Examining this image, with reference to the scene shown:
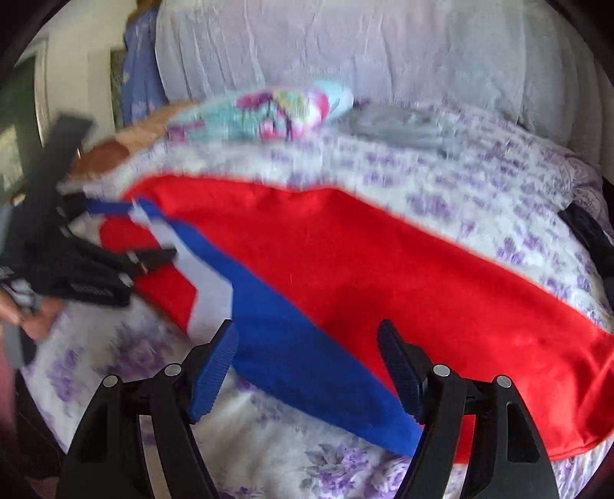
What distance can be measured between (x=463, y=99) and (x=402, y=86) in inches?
8.11

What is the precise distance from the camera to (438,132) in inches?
16.31

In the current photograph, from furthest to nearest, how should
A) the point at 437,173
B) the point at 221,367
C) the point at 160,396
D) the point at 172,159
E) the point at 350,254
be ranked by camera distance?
the point at 172,159 > the point at 437,173 > the point at 350,254 > the point at 221,367 > the point at 160,396

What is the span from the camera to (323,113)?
1.596ft

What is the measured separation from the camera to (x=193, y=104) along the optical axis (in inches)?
27.08

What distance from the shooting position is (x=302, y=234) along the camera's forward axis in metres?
0.207

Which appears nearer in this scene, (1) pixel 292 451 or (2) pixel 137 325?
(1) pixel 292 451

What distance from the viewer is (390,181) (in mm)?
311

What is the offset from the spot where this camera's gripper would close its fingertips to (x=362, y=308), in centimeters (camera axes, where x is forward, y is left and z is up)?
(2.0, -3.5, 0.7)

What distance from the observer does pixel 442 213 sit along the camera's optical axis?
246 millimetres

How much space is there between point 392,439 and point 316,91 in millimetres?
650

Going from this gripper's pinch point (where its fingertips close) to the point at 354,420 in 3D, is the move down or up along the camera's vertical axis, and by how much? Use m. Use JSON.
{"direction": "down", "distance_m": 0.041}

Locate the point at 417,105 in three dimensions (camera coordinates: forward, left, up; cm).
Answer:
(54.6, -33.3, 47.5)

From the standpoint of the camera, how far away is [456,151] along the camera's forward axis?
1.525 feet

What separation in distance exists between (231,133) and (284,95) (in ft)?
0.517

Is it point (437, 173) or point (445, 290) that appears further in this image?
point (437, 173)

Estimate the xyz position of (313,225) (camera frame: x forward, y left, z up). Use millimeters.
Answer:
(212, -5, 33)

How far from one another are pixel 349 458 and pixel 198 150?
1.843 feet

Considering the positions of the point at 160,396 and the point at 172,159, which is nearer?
the point at 160,396

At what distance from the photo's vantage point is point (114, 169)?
425 mm

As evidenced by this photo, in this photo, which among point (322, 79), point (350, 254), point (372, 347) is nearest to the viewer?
point (372, 347)

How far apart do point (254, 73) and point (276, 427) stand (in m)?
1.022

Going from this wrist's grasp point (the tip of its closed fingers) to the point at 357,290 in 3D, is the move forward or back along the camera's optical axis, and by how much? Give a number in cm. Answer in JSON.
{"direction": "forward", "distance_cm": 3.2}

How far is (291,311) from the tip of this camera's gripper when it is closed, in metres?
0.024

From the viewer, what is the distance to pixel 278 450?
0.293ft

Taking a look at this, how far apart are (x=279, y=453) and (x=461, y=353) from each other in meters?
0.119

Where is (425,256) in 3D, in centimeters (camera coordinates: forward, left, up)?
(17.7, -9.6, 0.4)
